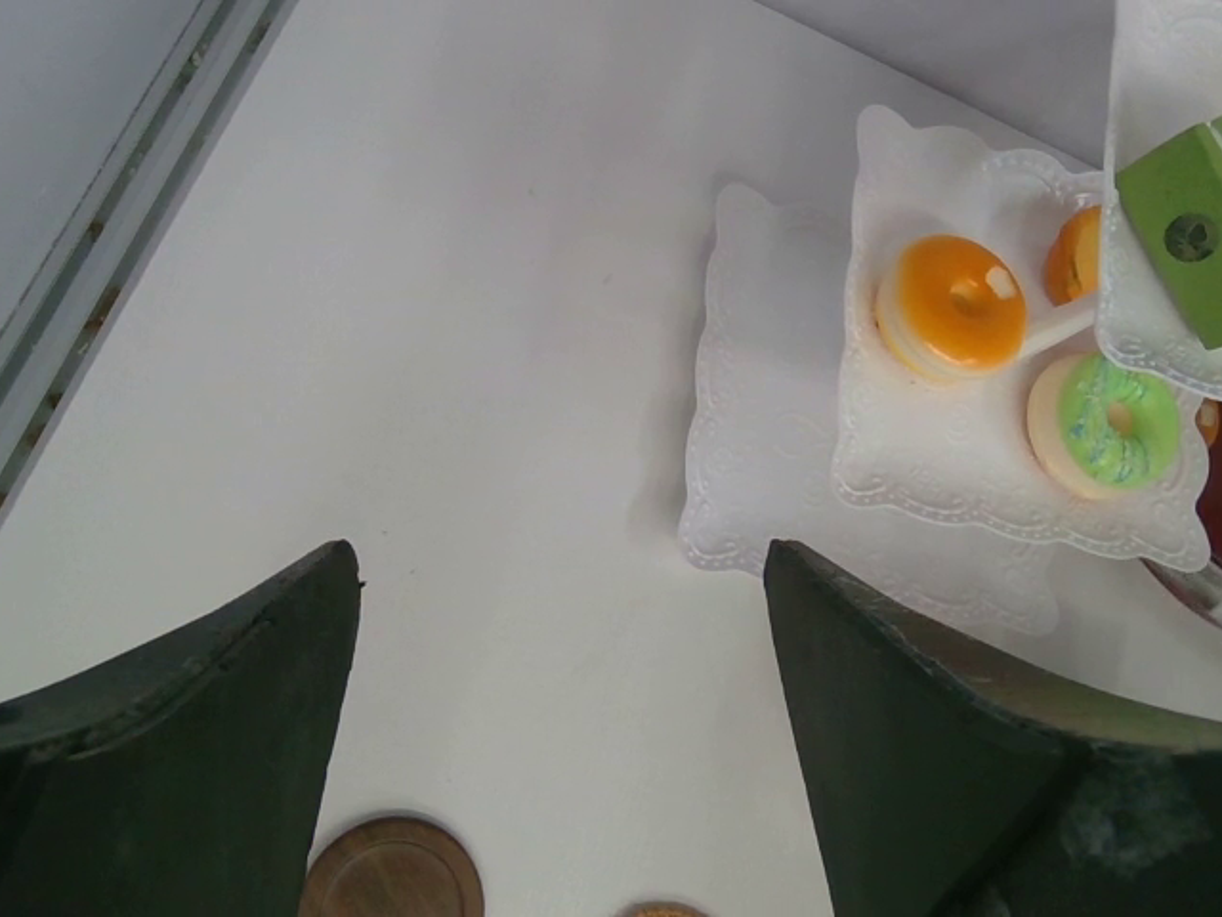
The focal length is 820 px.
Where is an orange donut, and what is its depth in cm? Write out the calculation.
Location: (951, 310)
Edges: (890, 271), (1017, 352)
Size in pixels = √((1017 - 890)² + (352 - 271)²) = 151 px
Physical size ≈ 6.6 cm
Distance = focal length × physical size / size in pixels = 820 × 6.6 / 151 = 35.8 cm
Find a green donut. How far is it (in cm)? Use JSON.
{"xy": [1125, 453], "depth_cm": 36.4}
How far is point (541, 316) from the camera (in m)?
0.49
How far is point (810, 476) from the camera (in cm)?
49.6
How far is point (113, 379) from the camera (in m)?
0.43
